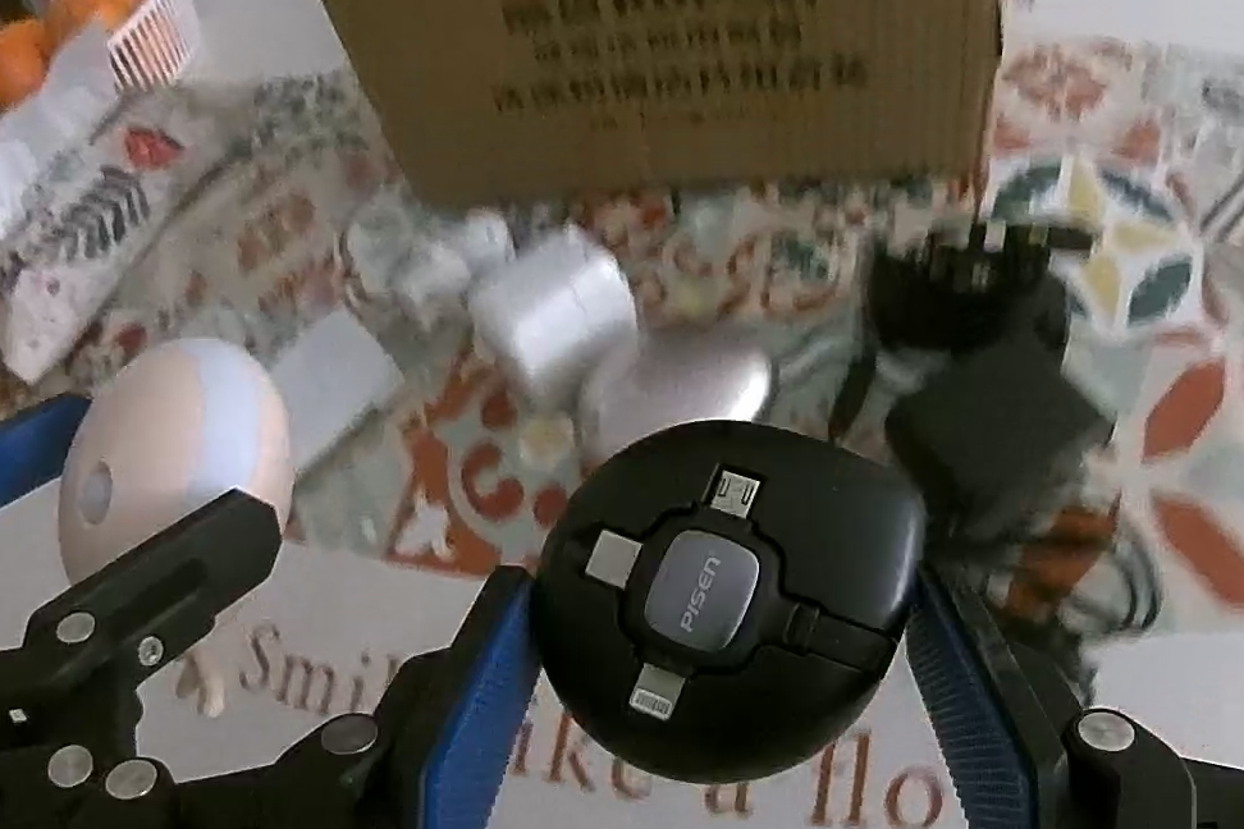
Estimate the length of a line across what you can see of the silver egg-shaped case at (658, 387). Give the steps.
Actual size ≈ 5.5 cm
Endpoints: (583, 410), (767, 354)
Size in pixels = √((767 - 583)² + (410 - 354)²) = 192 px
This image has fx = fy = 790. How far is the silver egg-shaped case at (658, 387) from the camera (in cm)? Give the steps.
Depth = focal length × actual size / size in pixels = 790 × 5.5 / 192 = 22.6 cm
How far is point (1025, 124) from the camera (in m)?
0.307
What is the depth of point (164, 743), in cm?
20.2
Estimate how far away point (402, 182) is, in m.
0.341
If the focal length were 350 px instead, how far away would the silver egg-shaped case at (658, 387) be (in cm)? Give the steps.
Depth = focal length × actual size / size in pixels = 350 × 5.5 / 192 = 10.0 cm
